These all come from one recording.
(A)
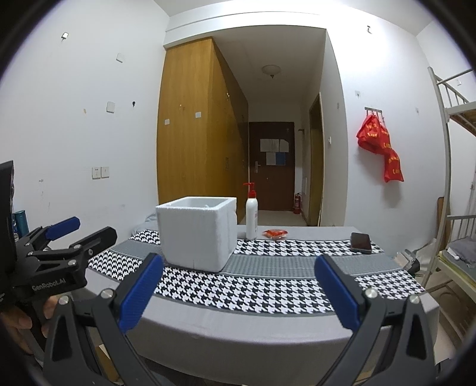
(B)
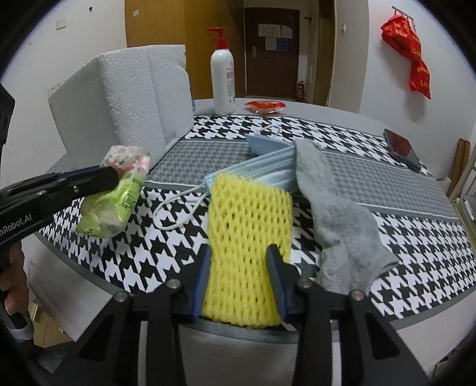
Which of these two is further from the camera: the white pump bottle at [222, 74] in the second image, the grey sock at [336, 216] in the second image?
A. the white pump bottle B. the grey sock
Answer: A
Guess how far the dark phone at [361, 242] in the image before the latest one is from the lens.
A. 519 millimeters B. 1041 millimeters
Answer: A
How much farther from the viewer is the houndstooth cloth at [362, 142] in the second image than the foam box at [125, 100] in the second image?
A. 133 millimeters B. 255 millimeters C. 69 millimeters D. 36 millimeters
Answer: A
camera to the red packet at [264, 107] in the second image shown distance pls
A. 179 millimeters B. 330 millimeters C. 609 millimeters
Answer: B
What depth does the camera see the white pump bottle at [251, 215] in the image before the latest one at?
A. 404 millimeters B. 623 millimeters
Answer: B
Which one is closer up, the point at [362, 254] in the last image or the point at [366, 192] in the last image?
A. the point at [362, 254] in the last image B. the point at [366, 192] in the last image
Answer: A
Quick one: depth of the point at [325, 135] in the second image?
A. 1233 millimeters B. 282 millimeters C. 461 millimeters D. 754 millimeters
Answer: B
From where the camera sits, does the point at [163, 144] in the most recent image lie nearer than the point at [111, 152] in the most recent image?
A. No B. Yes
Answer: A
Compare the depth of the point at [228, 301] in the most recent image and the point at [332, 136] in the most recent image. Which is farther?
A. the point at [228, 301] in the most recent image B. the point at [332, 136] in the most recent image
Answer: B
